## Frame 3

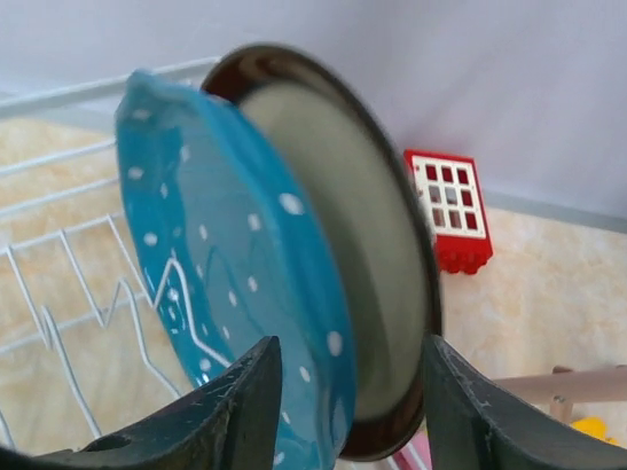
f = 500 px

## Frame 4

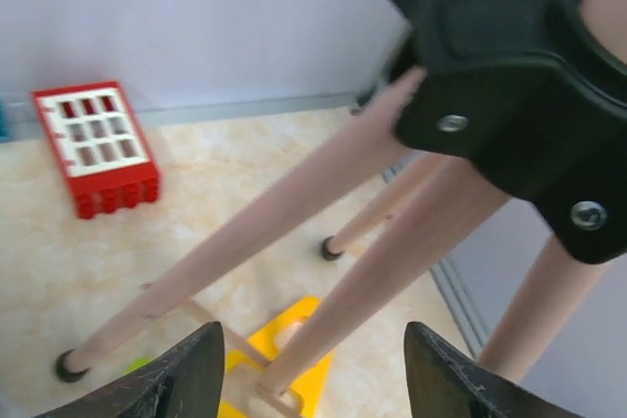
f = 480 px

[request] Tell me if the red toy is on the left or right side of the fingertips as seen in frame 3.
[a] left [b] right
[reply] b
